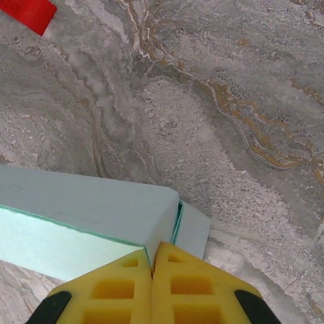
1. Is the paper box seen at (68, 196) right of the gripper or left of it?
left
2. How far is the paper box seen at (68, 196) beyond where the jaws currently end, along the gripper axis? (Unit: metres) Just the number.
0.021
